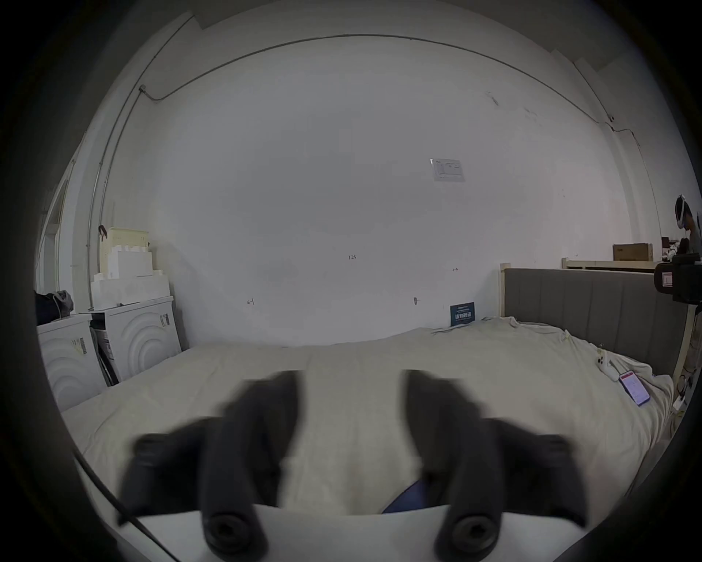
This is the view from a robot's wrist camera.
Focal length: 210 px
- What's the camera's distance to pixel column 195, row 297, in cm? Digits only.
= 115.8
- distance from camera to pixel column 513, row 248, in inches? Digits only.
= 44.5
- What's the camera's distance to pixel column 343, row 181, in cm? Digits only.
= 111.4
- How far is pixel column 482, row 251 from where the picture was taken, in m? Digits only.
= 1.133
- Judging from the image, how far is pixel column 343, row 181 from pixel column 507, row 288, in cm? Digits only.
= 116.7
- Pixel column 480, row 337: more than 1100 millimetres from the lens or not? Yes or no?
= No.
